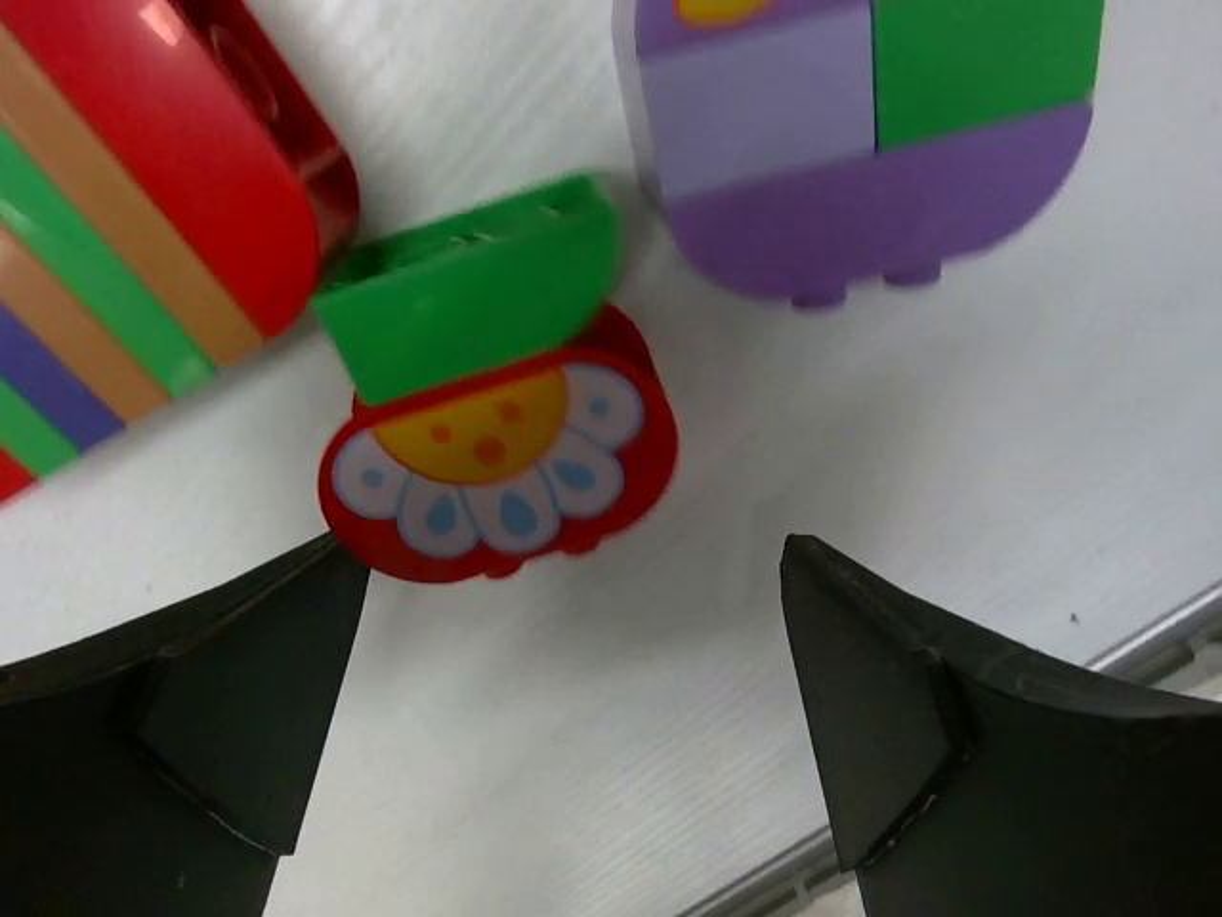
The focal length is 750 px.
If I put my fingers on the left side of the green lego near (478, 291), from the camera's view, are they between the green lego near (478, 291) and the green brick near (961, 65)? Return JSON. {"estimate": "no"}
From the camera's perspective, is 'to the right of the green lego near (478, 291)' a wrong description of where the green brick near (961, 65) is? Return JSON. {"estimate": "no"}
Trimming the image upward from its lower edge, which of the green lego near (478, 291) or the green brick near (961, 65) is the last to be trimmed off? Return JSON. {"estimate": "the green brick"}
